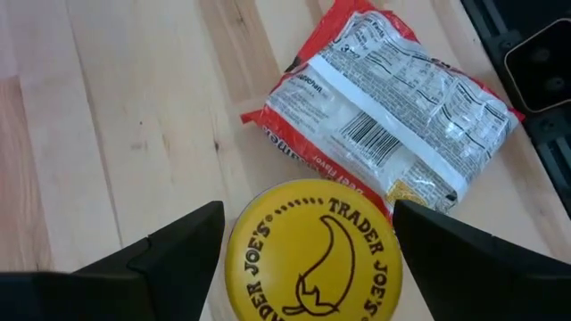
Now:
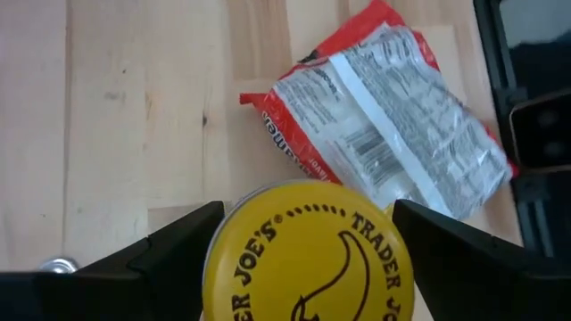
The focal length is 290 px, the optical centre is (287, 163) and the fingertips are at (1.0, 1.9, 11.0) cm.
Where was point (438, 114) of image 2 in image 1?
[424, 83]
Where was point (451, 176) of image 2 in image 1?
[450, 138]
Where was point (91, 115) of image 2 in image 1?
[124, 166]
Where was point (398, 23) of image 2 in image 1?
[367, 9]
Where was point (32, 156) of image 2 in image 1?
[88, 210]
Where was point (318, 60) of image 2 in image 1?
[300, 66]
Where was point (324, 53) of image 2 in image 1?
[304, 58]
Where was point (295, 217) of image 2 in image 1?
[282, 214]
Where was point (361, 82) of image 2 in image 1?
[343, 75]
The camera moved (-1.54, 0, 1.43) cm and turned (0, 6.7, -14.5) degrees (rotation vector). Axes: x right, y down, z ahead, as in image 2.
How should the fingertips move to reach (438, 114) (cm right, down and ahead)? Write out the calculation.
Match in image 1: (424, 83)
Lens distortion: small
With the camera's turn undone = (424, 83) rotated by (0, -6.7, 14.5) degrees = (399, 118)
Shift in x = 399 - 438 = -39 px
Pixels from centre = 399 - 287 = 112 px
Depth = (focal length * move right - pixels from centre * move ahead) / shift = (290 * (-1.54) - 112 * 1.43) / (-39) = (-446.6 - 160.16) / (-39) = -606.76 / (-39) = 15.6 cm
Right of the camera = (x - centre x) * depth / focal length = (438 - 287) * 15.6 / 290 = 8.1 cm
Down from the camera = (y - centre y) * depth / focal length = (114 - 163) * 15.6 / 290 = -2.6 cm
Offset = (right, down, depth) - fingertips = (8.1, -2.6, 15.6) - (1.0, 1.9, 11.0) = (7.1, -4.5, 4.6) cm
Would closing now pinch that exact spot? no
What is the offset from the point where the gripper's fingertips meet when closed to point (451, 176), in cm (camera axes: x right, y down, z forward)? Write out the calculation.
Match in image 1: (450, 138)
Lens distortion: small
With the camera's turn undone = (450, 138) rotated by (0, -6.7, 14.5) degrees = (409, 175)
Shift in x = 409 - 451 = -42 px
Pixels from centre = 409 - 287 = 122 px
Depth = (focal length * move right - pixels from centre * move ahead) / shift = (290 * (-1.54) - 122 * 1.43) / (-42) = (-446.6 - 174.46) / (-42) = -621.06 / (-42) = 14.8 cm
Right of the camera = (x - centre x) * depth / focal length = (451 - 287) * 14.8 / 290 = 8.4 cm
Down from the camera = (y - centre y) * depth / focal length = (176 - 163) * 14.8 / 290 = 0.7 cm
Offset = (right, down, depth) - fingertips = (8.4, 0.7, 14.8) - (1.0, 1.9, 11.0) = (7.4, -1.2, 3.8) cm
Would closing now pinch that exact spot? no
